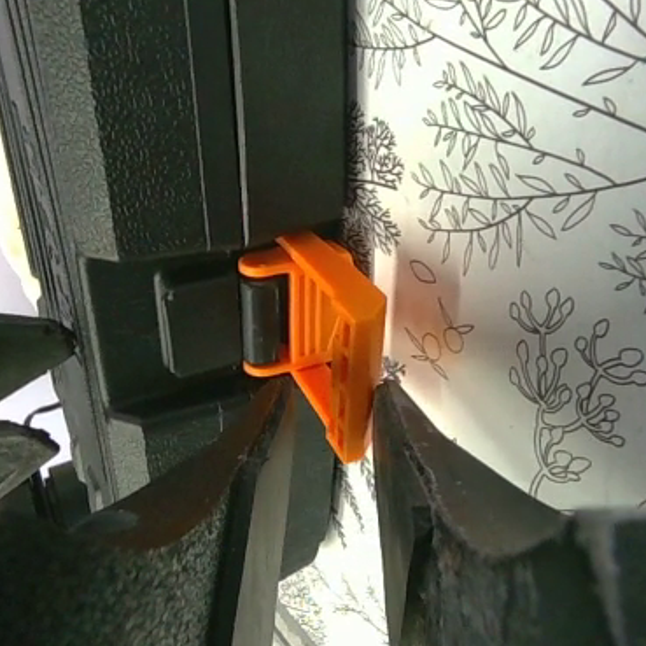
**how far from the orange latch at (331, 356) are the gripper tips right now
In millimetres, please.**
roughly 9 mm

